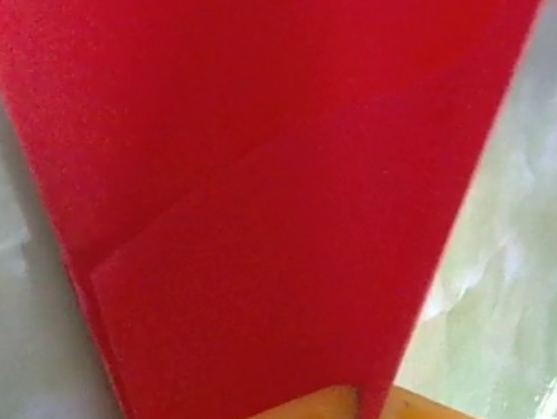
How far away does the surface at (432, 300) sit from the point where this was shot? A rough figure will do.
12 cm

Compute the depth of the surface at (203, 339) in camera coordinates. A rough figure will do.
8 cm

how far is the surface at (265, 267) from the surface at (432, 300) in real life
A rough figure will do.
5 cm

What's the camera depth reading for the surface at (265, 267)? A rough figure will do.
8 cm

Give me the depth of the surface at (188, 313). A rough figure will do.
8 cm

